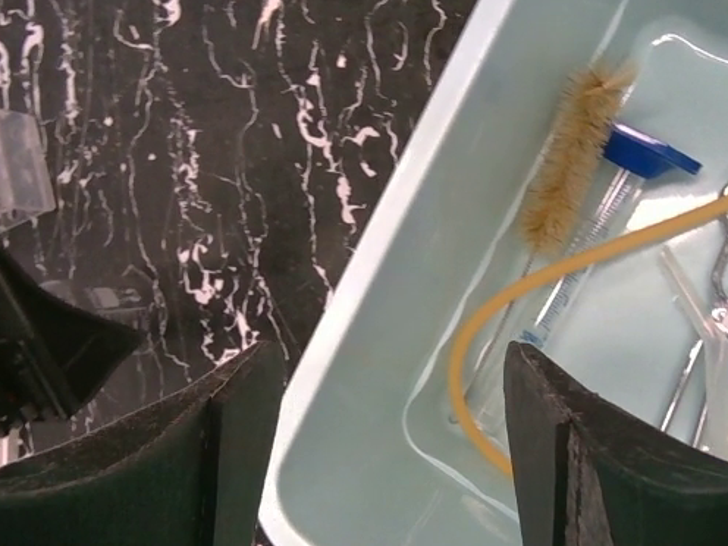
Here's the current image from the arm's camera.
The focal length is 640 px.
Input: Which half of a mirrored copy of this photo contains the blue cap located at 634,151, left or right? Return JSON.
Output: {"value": "left"}
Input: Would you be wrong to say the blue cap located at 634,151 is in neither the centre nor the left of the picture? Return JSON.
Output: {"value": "no"}
